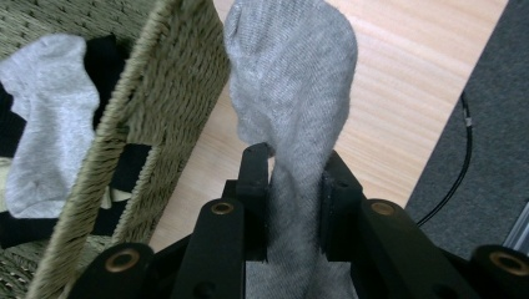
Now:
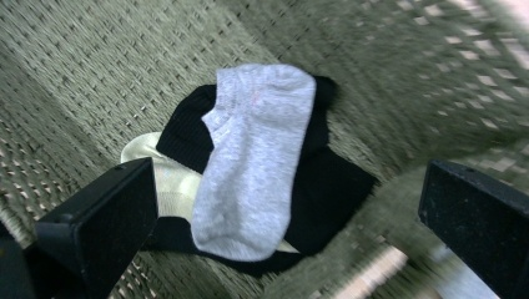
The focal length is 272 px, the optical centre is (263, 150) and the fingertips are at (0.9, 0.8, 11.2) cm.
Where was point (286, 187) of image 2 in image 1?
[91, 139]
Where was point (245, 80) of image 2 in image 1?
[18, 60]
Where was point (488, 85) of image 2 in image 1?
out of view
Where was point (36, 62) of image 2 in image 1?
out of view
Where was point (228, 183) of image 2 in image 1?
[37, 154]
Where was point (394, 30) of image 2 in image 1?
out of view
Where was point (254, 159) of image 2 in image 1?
[63, 127]
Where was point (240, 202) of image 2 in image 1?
[61, 168]
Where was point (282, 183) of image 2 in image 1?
[88, 137]
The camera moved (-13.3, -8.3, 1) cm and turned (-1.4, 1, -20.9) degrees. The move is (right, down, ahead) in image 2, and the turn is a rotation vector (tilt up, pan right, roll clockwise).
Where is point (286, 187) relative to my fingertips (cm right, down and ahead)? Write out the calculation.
Same point in image 1: (91, 139)
Lens distortion: small
Corrected for the turn = (91, 139) rotated by (1.4, -1, 20.9) degrees = (100, 70)
Shift in x = 100 − 286 = -186 px
Pixels from centre = 100 − 263 = -163 px
Depth = (focal length × move right − pixels from centre × move ahead) / shift = (272 × (-13.3) − (-163) × 1) / (-186) = (-3617.6 − (-163)) / (-186) = -3454.6 / (-186) = 18.6 cm
Right of the camera = (x − centre x) × depth / focal length = (286 − 263) × 18.6 / 272 = 1.6 cm
Down from the camera = (y − centre y) × depth / focal length = (187 − 150) × 18.6 / 272 = 2.5 cm
From the fingertips = (right, down, depth) − fingertips = (1.6, 2.5, 18.6) − (0.9, 0.8, 11.2) = (0.7, 1.7, 7.4) cm
Is that point where the fingertips would close? no
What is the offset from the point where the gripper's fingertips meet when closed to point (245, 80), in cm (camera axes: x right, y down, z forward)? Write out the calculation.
Same point in image 1: (18, 60)
Lens distortion: small
Corrected for the turn = (18, 60) rotated by (1.4, -1, 20.9) degrees = (57, -34)
Shift in x = 57 − 245 = -188 px
Pixels from centre = 57 − 263 = -206 px
Depth = (focal length × move right − pixels from centre × move ahead) / shift = (272 × (-13.3) − (-206) × 1) / (-188) = (-3617.6 − (-206)) / (-188) = -3411.6 / (-188) = 18.1 cm
Right of the camera = (x − centre x) × depth / focal length = (245 − 263) × 18.1 / 272 = -1.2 cm
Down from the camera = (y − centre y) × depth / focal length = (80 − 150) × 18.1 / 272 = -4.7 cm
From the fingertips = (right, down, depth) − fingertips = (-1.2, -4.7, 18.1) − (0.9, 0.8, 11.2) = (-2.1, -5.5, 6.9) cm
Is that point where the fingertips would close? no
